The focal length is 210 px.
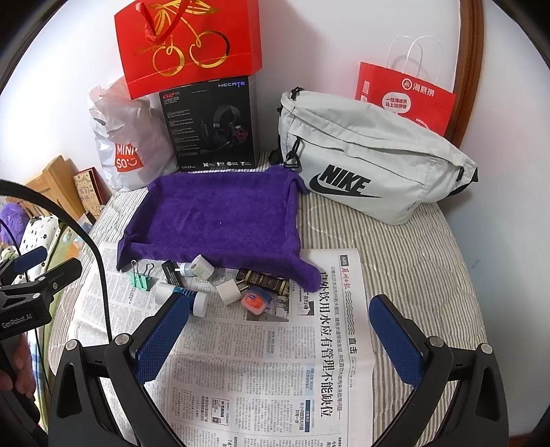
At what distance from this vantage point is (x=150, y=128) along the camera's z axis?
0.379m

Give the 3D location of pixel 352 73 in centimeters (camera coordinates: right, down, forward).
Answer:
(17.5, -38.9, 37.9)

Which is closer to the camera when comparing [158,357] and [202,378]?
[158,357]

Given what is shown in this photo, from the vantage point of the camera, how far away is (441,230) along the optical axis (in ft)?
1.240

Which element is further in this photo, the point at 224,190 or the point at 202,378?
the point at 224,190

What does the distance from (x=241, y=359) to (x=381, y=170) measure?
1.193ft

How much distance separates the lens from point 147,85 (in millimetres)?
312

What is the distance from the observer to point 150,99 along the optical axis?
1.331 ft

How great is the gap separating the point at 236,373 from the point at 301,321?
0.380 ft

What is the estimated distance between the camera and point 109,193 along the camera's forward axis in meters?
0.682

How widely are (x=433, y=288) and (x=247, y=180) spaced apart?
42.8 centimetres

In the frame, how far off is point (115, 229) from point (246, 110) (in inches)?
16.05

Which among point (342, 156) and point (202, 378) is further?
point (342, 156)

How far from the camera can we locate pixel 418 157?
28.4 centimetres

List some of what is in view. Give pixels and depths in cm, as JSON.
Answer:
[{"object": "dark bar", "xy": [265, 279], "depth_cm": 31.0}, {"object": "red paper bag", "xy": [406, 98], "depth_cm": 32.5}, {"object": "white plug", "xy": [229, 292], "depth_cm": 28.1}, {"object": "purple towel-lined tray", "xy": [220, 217], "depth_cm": 39.9}, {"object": "blue-and-white bottle", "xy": [198, 303], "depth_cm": 25.9}, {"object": "orange tin", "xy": [255, 300], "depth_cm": 27.9}]

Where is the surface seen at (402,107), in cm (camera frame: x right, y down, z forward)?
(26.7, -27.5, 34.3)

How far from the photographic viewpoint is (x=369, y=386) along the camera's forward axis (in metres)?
0.209

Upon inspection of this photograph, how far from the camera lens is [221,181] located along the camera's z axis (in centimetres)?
44.3
